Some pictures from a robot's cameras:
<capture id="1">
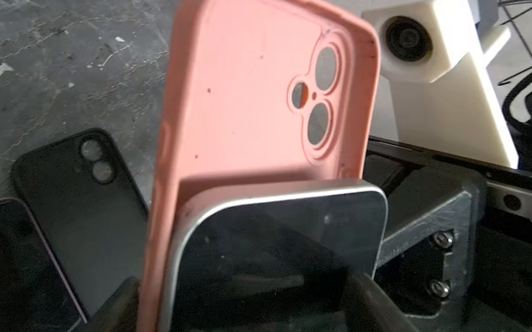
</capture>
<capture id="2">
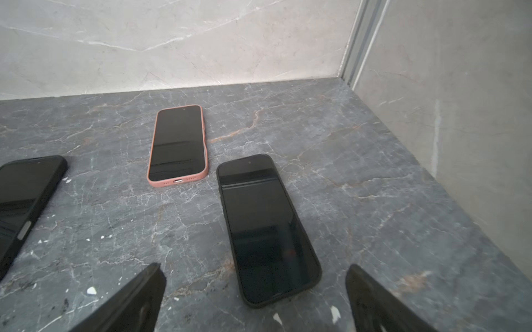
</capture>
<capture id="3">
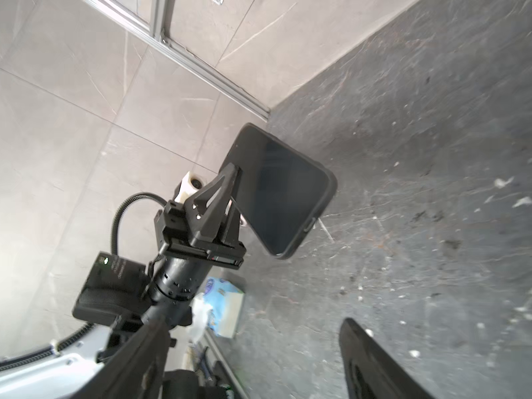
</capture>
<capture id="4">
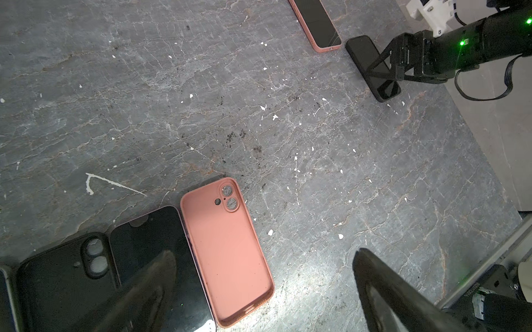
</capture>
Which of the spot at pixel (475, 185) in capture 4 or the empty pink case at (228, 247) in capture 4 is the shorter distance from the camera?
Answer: empty pink case at (228, 247) in capture 4
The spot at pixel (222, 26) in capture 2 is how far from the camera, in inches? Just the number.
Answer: 13.6
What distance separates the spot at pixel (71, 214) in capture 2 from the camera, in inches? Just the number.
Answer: 8.0
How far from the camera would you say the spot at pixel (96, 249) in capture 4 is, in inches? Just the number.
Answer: 7.8
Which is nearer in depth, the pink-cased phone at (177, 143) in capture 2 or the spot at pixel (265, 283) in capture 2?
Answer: spot at pixel (265, 283) in capture 2
